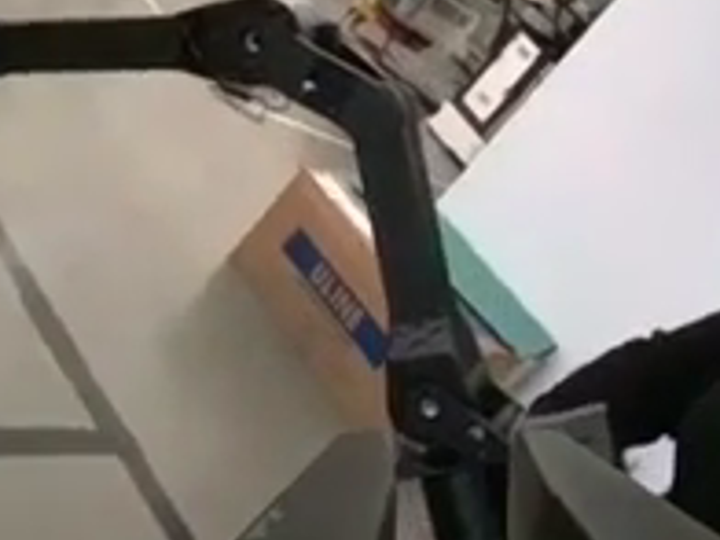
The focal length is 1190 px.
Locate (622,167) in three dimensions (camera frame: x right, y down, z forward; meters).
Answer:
(0.742, -0.290, 3.375)

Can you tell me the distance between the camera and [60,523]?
6.793 feet

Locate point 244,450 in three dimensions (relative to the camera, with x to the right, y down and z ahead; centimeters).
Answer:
(-25.8, 40.2, 265.4)

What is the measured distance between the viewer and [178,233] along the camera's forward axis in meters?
3.325

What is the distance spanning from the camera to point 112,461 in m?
2.311

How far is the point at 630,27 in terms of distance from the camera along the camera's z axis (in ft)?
11.163

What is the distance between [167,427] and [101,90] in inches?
62.92

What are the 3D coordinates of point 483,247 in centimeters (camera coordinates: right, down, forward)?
(36.7, -6.5, 356.7)

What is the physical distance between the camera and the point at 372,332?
10.141ft

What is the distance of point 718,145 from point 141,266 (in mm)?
1583

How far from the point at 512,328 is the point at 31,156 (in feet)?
4.522

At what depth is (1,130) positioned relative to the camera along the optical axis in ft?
10.188

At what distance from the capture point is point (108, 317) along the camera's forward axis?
8.949ft

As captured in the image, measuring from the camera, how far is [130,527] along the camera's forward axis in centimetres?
219.2

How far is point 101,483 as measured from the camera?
2242 mm
